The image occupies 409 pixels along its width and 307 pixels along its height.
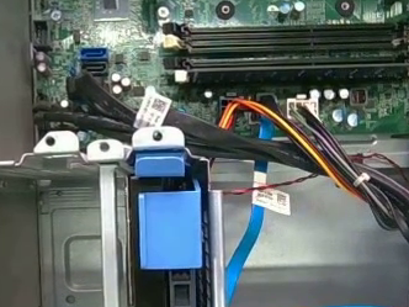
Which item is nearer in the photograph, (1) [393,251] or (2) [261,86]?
(2) [261,86]

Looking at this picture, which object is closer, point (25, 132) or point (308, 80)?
point (25, 132)

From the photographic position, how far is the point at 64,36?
0.309m

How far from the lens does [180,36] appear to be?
0.984 feet

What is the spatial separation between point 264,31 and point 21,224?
187 mm

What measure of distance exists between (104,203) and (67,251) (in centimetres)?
15.8

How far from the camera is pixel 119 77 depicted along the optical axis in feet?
0.999

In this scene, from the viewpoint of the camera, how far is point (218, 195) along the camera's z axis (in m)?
0.178

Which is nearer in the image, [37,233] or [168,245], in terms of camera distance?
[168,245]

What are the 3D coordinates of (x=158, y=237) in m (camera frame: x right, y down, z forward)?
(-0.016, 0.028, 0.163)

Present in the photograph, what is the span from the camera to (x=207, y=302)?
175 millimetres

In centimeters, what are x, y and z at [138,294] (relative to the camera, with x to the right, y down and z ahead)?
(-2.3, 4.9, 16.6)

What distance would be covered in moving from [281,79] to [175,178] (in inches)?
6.27

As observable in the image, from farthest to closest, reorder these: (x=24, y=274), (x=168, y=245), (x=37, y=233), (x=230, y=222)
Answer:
(x=230, y=222) > (x=37, y=233) > (x=24, y=274) > (x=168, y=245)

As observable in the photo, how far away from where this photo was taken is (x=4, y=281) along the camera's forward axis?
0.727ft

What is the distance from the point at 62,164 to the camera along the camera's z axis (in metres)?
0.182

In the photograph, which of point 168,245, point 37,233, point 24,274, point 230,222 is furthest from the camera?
point 230,222

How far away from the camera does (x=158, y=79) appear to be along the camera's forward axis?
0.310m

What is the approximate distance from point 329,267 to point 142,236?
0.670 feet

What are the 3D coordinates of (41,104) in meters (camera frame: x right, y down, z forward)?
(-0.099, -0.030, 0.295)

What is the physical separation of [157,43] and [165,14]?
0.019m

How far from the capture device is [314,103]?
0.295 m

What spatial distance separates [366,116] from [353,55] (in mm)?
39
